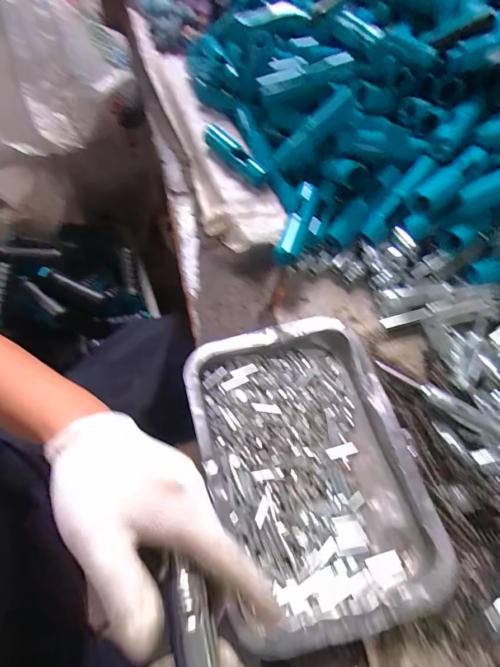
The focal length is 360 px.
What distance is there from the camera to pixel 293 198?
0.484 meters

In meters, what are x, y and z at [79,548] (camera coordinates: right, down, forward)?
(-0.087, 0.110, 0.186)

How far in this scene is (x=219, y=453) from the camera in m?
0.339

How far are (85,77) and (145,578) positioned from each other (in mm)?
707

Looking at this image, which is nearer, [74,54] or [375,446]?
[375,446]

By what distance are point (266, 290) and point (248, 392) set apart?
5.37 inches

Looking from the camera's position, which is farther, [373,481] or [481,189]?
[481,189]

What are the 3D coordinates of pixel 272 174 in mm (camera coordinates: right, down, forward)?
(33, -223, 504)

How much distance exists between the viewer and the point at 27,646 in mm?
277

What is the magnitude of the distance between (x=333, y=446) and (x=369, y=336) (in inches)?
5.81

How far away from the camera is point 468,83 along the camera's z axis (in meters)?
0.460

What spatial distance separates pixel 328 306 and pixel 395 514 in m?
0.245

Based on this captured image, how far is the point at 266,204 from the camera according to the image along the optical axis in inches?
19.38

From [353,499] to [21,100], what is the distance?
0.713 m

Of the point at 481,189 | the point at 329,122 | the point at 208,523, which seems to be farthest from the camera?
the point at 329,122

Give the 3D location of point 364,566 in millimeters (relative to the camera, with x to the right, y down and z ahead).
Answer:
(96, 195, 303)

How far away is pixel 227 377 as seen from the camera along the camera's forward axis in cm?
37.9

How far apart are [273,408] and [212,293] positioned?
16.3cm

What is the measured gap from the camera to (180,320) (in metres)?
0.562

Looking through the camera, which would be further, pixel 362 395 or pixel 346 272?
pixel 346 272

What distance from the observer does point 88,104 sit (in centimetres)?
58.2

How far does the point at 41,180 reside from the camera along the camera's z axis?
751 millimetres

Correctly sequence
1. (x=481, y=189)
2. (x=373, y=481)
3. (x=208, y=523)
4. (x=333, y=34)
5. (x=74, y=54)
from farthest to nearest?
(x=74, y=54) > (x=333, y=34) > (x=481, y=189) > (x=373, y=481) > (x=208, y=523)
